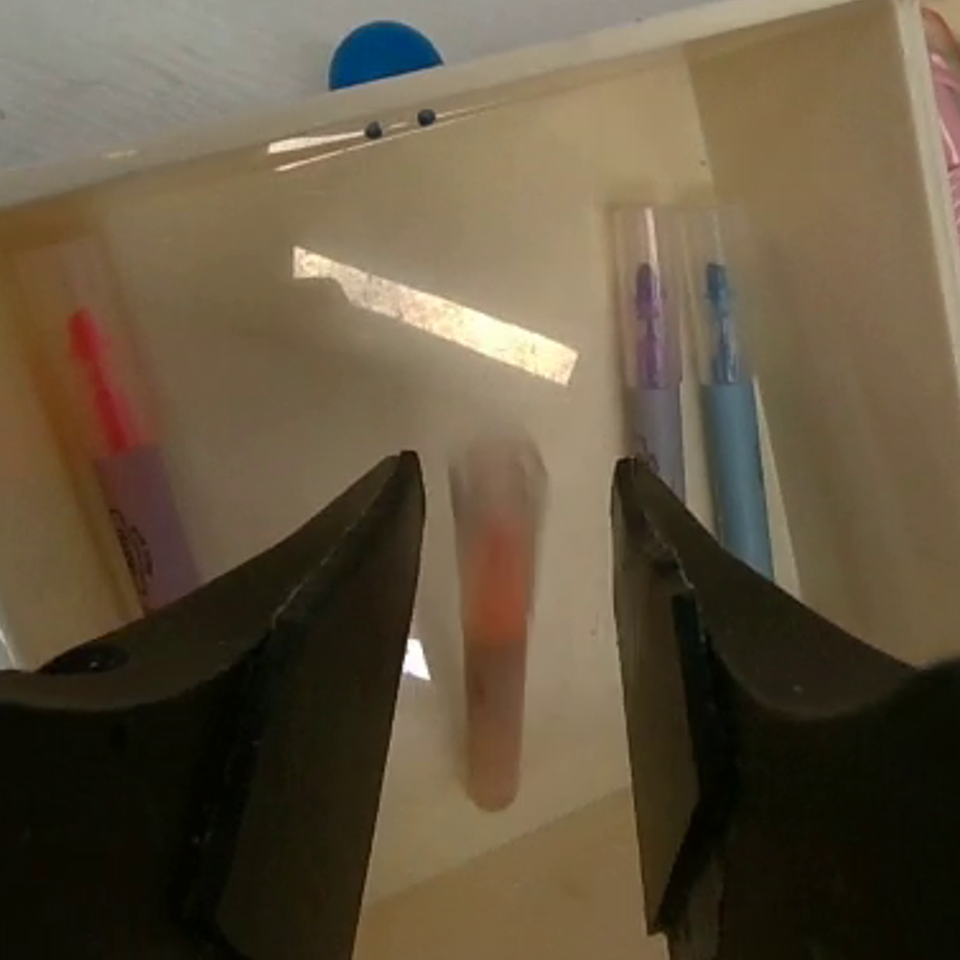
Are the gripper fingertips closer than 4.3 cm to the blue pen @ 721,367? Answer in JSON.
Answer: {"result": false}
